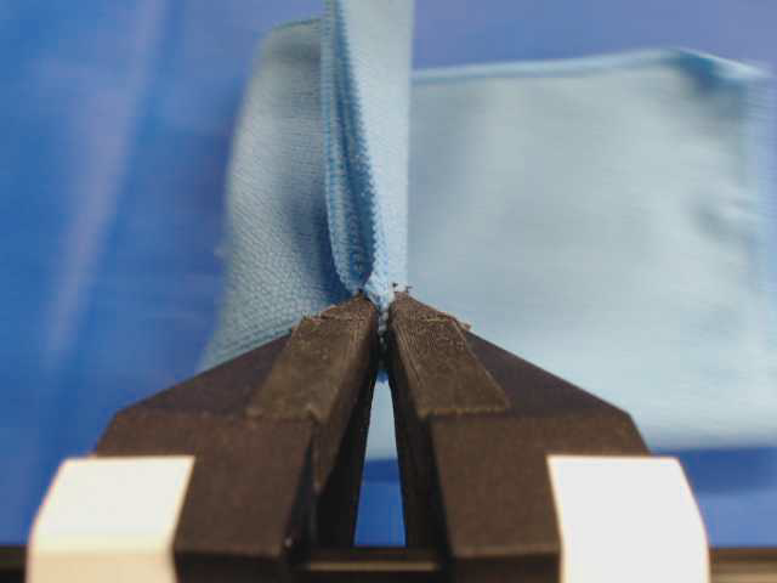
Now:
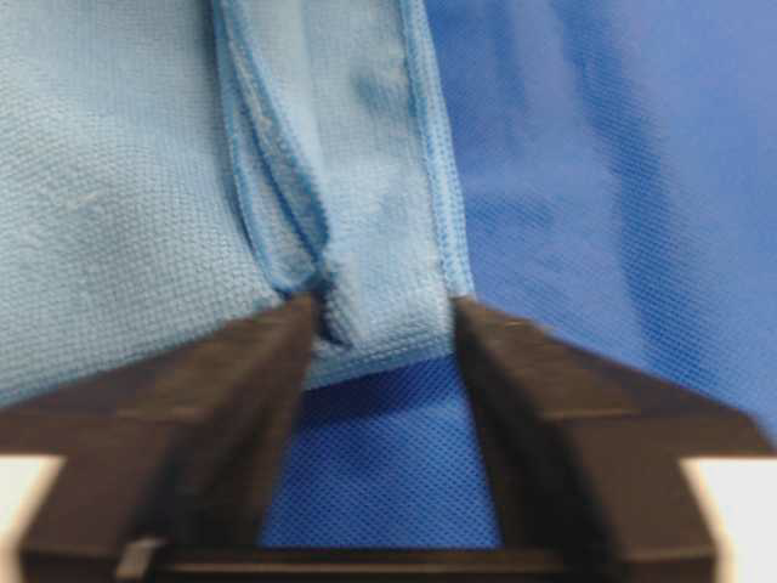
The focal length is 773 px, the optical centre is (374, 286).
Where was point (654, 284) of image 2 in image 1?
out of view
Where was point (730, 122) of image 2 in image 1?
out of view
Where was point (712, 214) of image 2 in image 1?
out of view
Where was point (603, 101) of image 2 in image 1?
out of view
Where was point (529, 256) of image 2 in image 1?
out of view
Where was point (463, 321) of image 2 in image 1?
on the gripper
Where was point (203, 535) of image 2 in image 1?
on the gripper
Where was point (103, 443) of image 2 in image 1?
on the gripper
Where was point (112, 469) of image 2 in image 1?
on the gripper
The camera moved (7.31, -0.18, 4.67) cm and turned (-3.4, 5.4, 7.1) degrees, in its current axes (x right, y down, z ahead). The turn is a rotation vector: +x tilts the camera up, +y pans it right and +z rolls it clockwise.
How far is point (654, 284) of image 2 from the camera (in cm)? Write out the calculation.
Same point in image 1: out of view, so can't triangulate
Depth by eye ≈ 18.9 cm
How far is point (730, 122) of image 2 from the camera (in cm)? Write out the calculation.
Same point in image 1: out of view, so can't triangulate
Depth by eye ≈ 20.1 cm
